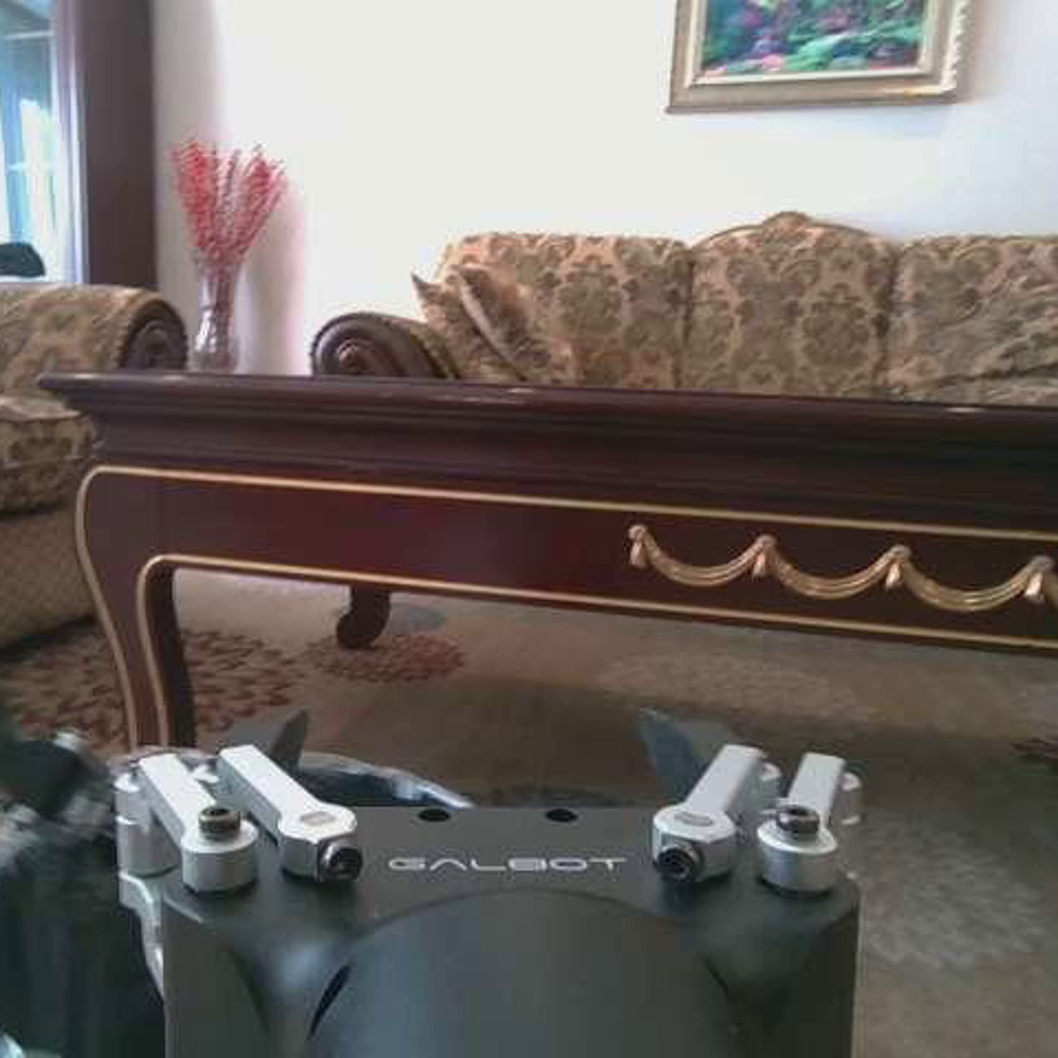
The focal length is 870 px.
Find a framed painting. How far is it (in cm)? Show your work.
Location: (746, 54)
Edge pixels: (675, 56), (959, 56)
Span in the image = 959 - 675 = 284 px
True span ≈ 77.9 cm
Distance from the camera = focal length × true span / span in the image = 870 × 77.9 / 284 = 238.6 cm
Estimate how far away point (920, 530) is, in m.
0.73
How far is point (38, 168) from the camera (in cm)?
286.3
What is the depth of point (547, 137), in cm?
274.9
